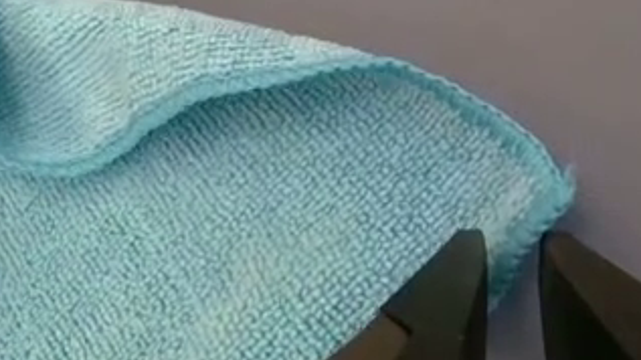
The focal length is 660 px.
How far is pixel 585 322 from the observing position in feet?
0.24

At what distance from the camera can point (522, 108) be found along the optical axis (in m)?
0.12

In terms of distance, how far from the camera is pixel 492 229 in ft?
0.36

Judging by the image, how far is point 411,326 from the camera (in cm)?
7.0
